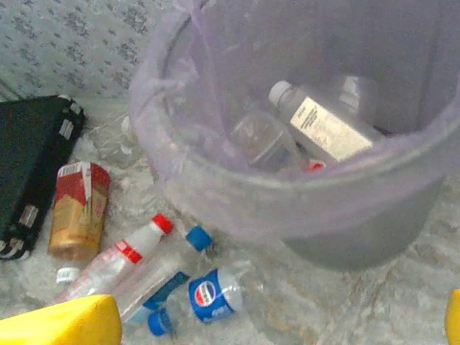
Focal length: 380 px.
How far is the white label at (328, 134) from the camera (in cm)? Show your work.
True span ~ 3.3 cm
Edges: (320, 147), (339, 120)
Span in pixels = sqrt((339 - 320)**2 + (147 - 120)**2) = 33 px
Depth = focal length * true span / span in pixels = 380 * 3.3 / 33 = 38.0 cm
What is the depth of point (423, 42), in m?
0.368
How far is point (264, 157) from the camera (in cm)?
37.1
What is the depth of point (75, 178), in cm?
56.4
